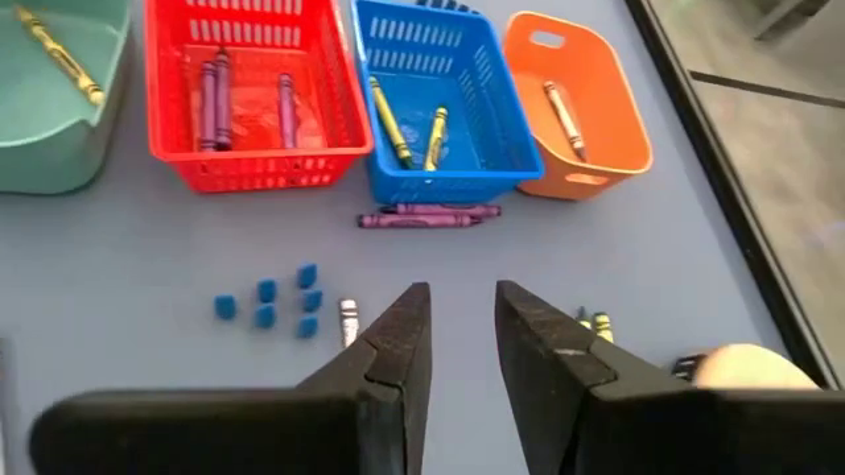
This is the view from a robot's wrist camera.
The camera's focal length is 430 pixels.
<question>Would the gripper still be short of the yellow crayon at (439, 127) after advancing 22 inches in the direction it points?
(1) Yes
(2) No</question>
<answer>2</answer>
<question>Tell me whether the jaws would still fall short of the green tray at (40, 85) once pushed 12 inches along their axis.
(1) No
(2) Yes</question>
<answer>1</answer>
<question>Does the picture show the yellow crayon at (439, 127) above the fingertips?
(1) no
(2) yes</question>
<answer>2</answer>
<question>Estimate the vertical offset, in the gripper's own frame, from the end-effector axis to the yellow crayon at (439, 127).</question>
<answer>0.7 inches up</answer>
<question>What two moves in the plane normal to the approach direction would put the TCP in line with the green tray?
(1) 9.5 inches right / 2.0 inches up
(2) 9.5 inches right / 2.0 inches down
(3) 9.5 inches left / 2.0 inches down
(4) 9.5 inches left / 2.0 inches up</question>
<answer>4</answer>
